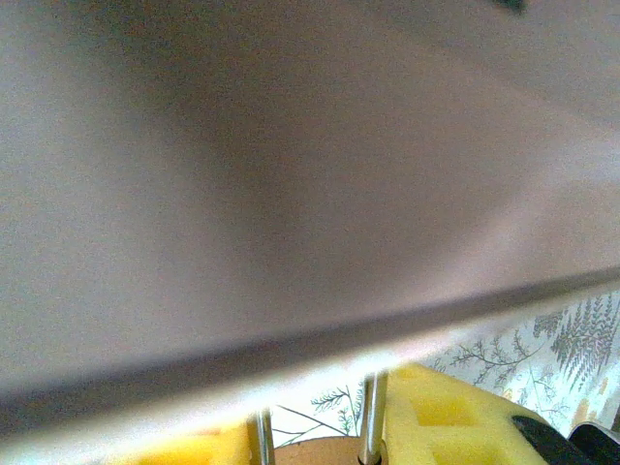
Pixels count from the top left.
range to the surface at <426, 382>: 7.4 cm
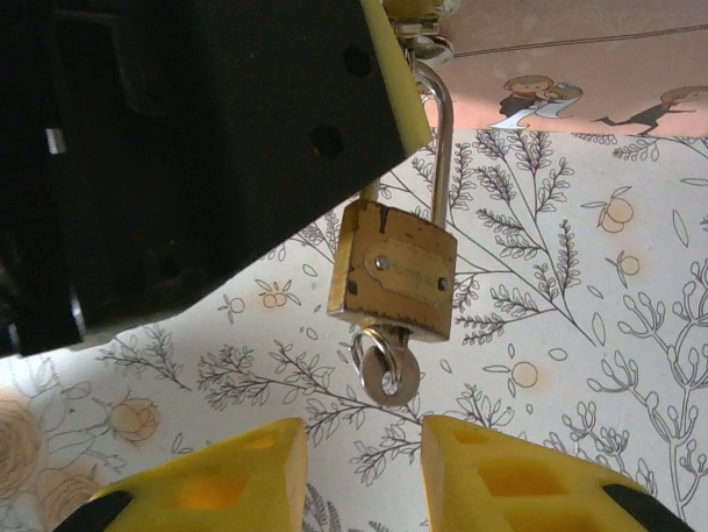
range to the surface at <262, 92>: 6.5 cm
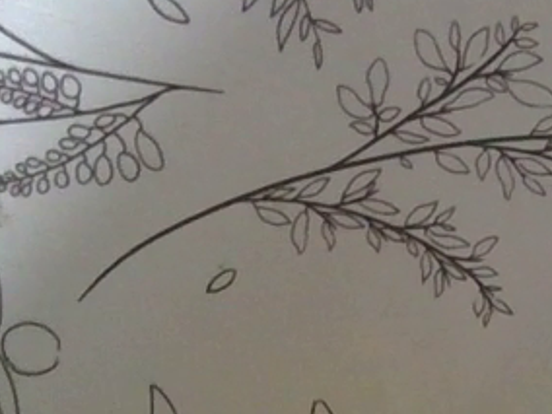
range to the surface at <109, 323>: 9.6 cm
